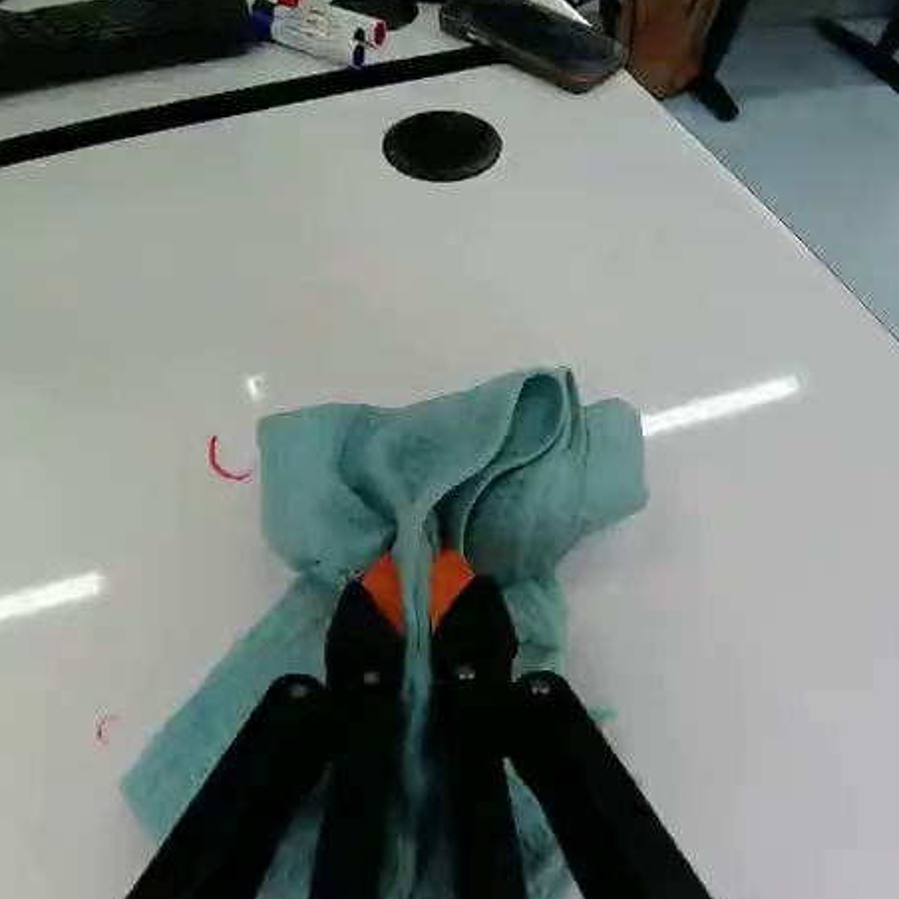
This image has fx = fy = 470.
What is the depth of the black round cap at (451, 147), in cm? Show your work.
Real size ~ 9.0 cm
Opposite edges: (382, 147), (502, 147)
Size in the image = 502 - 382 = 120 px
Depth = focal length * real size / size in the image = 470 * 9.0 / 120 = 35.2 cm
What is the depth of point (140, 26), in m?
0.387
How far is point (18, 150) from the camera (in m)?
0.365
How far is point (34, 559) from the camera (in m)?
0.222
